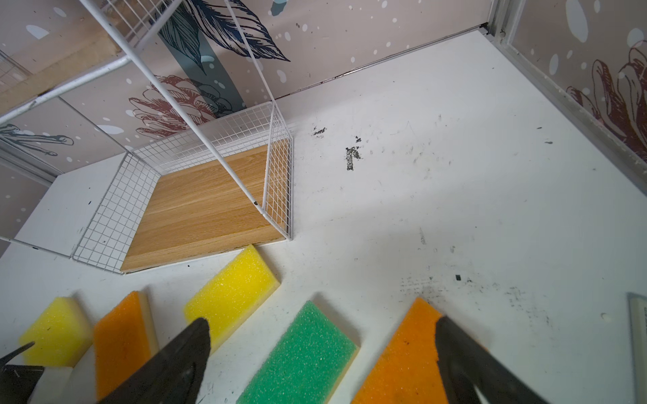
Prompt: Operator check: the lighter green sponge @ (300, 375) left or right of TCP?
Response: Left.

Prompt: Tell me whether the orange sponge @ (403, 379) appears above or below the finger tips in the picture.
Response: Below.

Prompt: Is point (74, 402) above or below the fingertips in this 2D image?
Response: Below.

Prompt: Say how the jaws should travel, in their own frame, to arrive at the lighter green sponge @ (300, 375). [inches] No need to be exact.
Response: Left 1 in, then down 6 in, then forward 3 in.

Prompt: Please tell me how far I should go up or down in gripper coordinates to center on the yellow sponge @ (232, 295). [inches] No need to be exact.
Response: Down 6 in.

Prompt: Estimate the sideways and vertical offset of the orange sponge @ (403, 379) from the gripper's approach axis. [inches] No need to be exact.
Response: Right 3 in, then down 5 in.

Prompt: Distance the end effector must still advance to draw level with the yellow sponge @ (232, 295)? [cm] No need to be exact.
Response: 14 cm.

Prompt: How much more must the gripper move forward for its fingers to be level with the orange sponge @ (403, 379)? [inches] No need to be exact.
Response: 2 in.

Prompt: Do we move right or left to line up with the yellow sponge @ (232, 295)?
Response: Left.

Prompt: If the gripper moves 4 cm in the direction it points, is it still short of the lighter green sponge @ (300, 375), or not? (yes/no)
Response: Yes.

